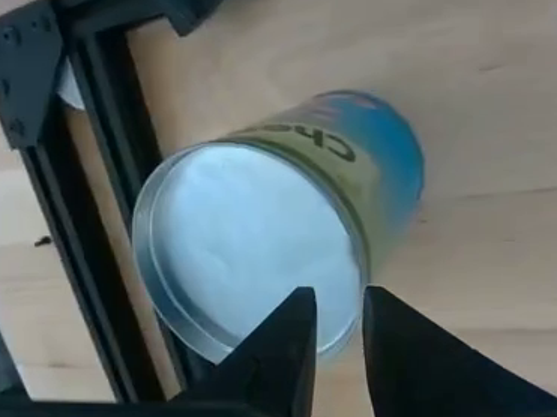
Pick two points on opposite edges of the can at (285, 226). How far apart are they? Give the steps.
Physical size: about 6.4 cm
Endpoints: (246, 127), (336, 351)
Size in the image = sqrt((336 - 246)^2 + (351 - 127)^2) = 241 px
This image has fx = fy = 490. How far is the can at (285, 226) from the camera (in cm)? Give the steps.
Depth = focal length * physical size / size in the image = 490 * 6.4 / 241 = 13.0 cm
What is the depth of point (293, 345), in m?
0.07
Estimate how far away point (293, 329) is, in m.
0.08
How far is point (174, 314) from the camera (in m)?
0.14
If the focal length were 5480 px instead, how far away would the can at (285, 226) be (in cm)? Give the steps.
Depth = focal length * physical size / size in the image = 5480 * 6.4 / 241 = 145.5 cm
